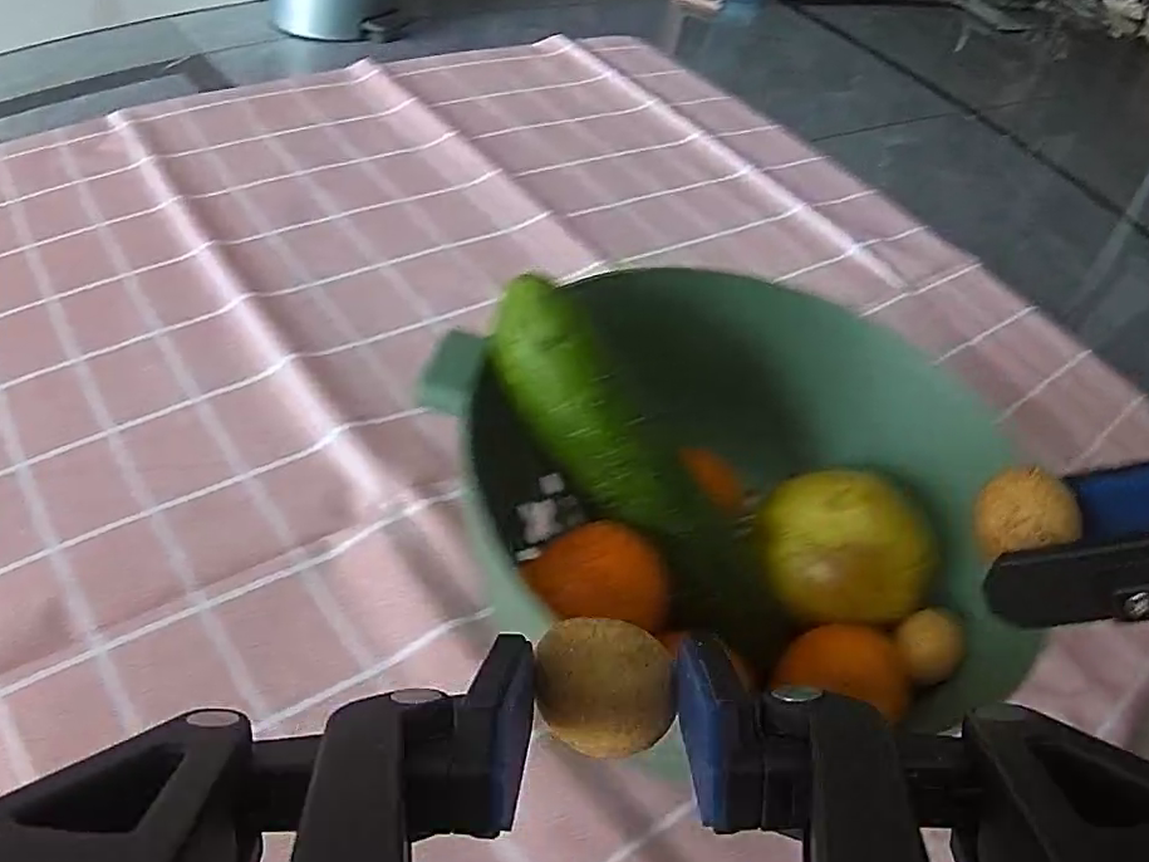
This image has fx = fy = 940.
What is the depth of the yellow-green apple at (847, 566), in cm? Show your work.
Physical size ≈ 5.2 cm
Edge pixels: (847, 470), (847, 623)
Size in the image = 623 − 470 = 153 px
Depth = focal length × physical size ÷ size in the image = 940 × 5.2 ÷ 153 = 31.9 cm
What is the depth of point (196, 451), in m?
0.325
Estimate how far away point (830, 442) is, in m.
0.366
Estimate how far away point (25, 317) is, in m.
0.349
